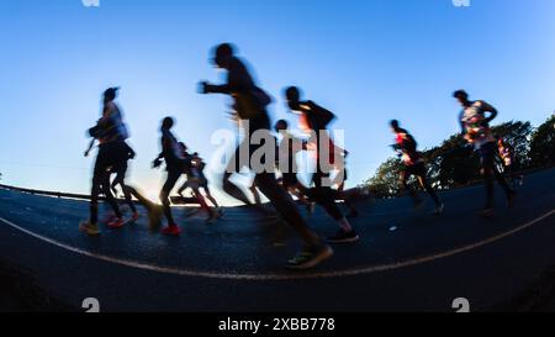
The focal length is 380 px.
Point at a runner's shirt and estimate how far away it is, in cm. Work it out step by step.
Location: (476, 124)
Endpoints: (472, 103), (481, 147)
Size in pixels = sqrt((481 - 472)^2 + (147 - 103)^2) = 45 px
True size ≈ 56.0 cm
Distance from the camera = focal length * true size / size in pixels = 380 * 56.0 / 45 = 472.9 cm
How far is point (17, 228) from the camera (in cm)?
425.2
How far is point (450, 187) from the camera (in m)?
5.119
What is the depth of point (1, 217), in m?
4.213
